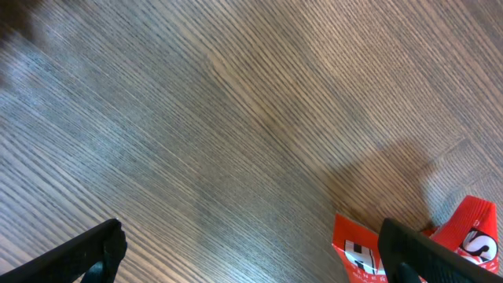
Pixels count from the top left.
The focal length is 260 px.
Q1. Is the separation between the red foil packet @ column 467, row 235 and the tool tip below 30 cm?
A1. yes

